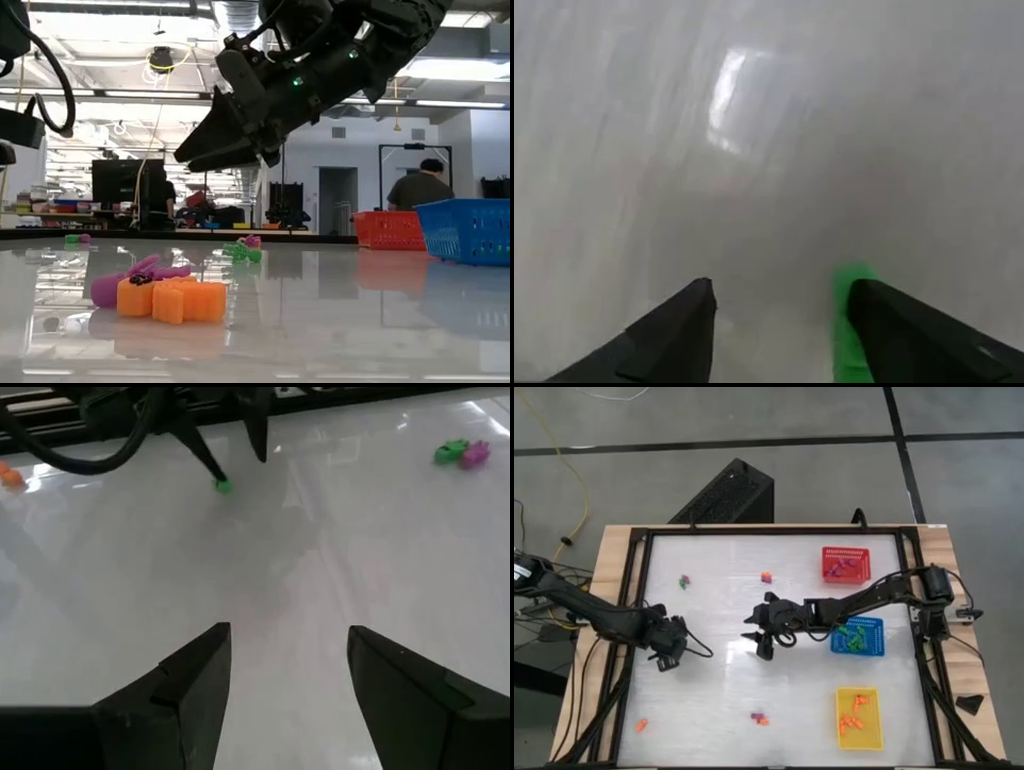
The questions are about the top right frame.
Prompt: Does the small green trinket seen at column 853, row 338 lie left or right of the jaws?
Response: right

